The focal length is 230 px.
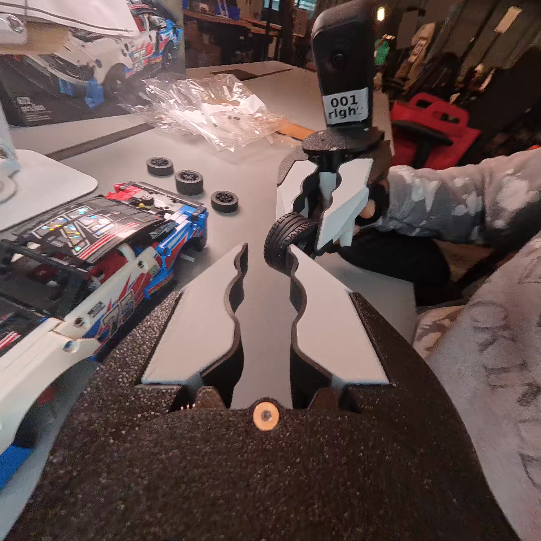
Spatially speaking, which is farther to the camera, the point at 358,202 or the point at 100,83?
the point at 100,83

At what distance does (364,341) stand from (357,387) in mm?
17

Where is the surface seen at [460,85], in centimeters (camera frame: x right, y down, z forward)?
(334.4, -325.4, 399.9)

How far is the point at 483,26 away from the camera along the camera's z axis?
3.342 metres

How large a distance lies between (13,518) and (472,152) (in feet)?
4.622

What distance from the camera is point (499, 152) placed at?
2262 mm

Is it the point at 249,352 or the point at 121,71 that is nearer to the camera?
the point at 249,352

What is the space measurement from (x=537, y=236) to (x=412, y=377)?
0.261 meters

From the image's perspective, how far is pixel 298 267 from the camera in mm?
111

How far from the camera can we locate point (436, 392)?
6.1cm

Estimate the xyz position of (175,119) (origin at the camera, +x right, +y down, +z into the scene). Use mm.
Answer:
(-213, -340, 509)

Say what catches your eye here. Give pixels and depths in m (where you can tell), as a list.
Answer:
- printed box (88,58): 0.428 m
- clear plastic bag (210,111)
- tyre (285,243)

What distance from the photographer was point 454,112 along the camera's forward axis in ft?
2.877

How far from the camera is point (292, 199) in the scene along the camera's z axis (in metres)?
0.176

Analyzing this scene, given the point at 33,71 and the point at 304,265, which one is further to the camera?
the point at 33,71

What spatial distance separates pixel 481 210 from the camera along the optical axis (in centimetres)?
31.0

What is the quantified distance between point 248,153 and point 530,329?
1.712ft

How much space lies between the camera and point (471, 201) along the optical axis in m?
0.307
